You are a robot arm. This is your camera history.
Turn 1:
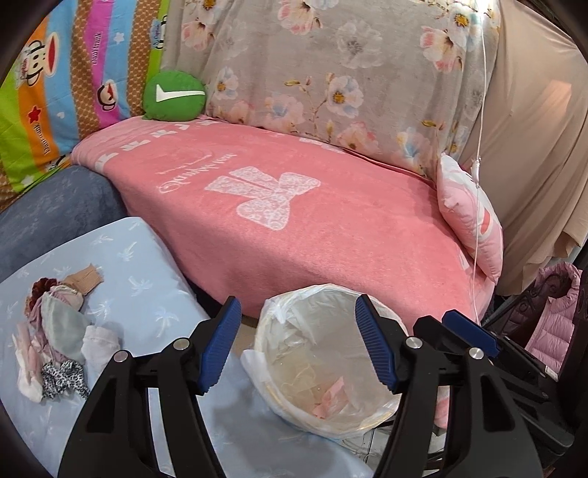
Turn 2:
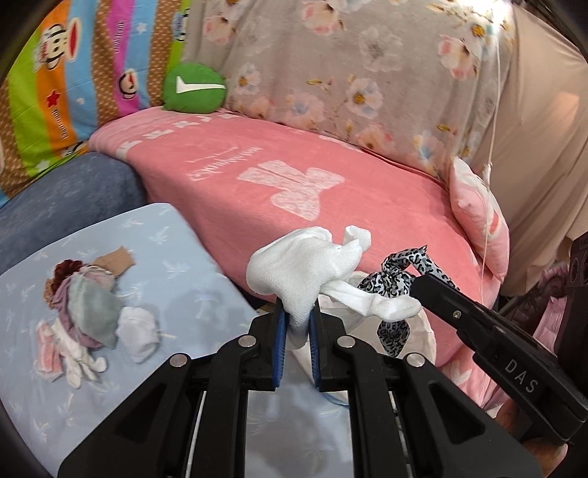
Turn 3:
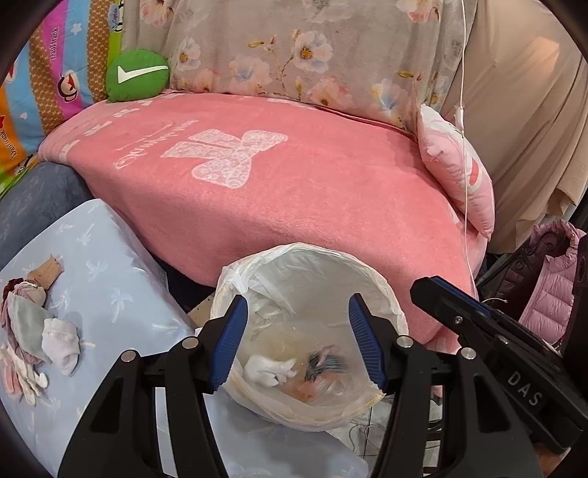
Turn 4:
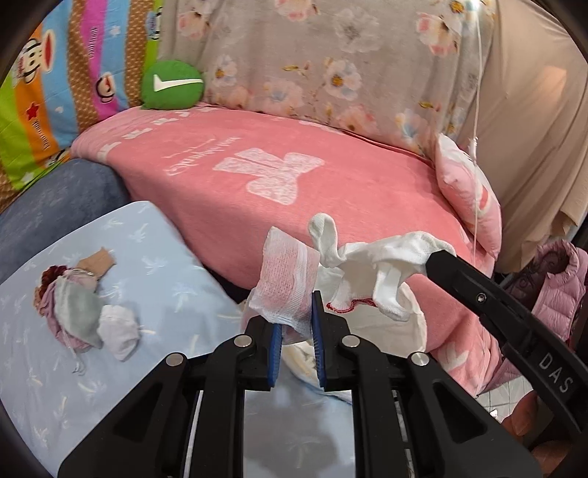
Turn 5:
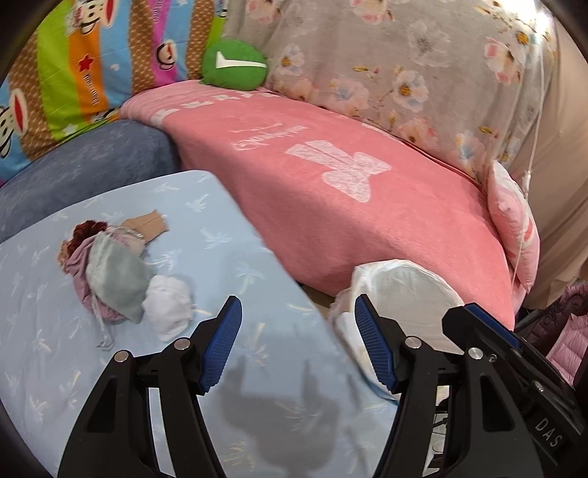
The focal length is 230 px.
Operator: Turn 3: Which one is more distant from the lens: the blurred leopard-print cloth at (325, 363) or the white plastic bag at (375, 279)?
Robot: The blurred leopard-print cloth
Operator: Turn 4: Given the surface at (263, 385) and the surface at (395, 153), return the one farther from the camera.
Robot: The surface at (395, 153)
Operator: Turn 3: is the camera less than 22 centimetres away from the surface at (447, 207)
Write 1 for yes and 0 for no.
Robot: 0
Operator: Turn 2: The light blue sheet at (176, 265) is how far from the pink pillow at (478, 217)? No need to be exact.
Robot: 77 centimetres
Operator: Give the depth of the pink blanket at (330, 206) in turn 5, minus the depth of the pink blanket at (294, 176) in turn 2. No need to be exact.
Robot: -17 centimetres
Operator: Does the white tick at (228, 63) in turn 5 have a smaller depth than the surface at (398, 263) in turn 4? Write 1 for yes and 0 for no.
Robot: 0
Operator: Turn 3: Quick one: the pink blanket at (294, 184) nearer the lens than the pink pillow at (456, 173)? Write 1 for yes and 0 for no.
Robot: 1
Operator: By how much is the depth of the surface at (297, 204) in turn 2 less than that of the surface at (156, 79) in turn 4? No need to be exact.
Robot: 26 centimetres
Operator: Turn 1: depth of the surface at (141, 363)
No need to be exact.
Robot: 7 centimetres
